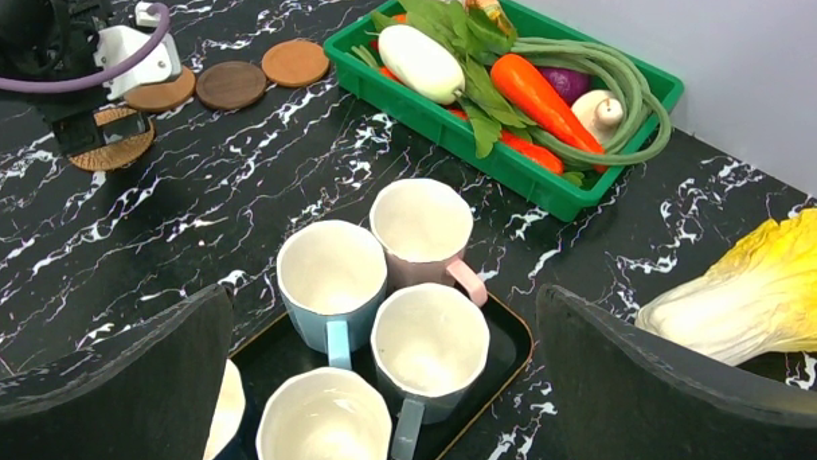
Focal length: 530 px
[request] If a scanner moves across this frame left to right, which of the yellow cabbage or the pink cup near (421,221) gets scanned earlier?
[reply] the pink cup
[request] Scanning the photo from its right edge to its left, does the centre come after or before the yellow cabbage?
[reply] after
[request] From the camera's view, if a tape measure were pulled out from the gripper to reach the light blue cup near (331,264), which way would it extend, right or left?
[reply] left
[request] Calling sorted(objects, key=lambda o: o.y) on pixel coordinates with y pointing down, which is last, the pink cup near (421,221) or the yellow cabbage?
[reply] the yellow cabbage
[request] If you spun the picture half a turn, which of the pink cup near (421,221) or the yellow cabbage would sit lower in the frame?
[reply] the pink cup
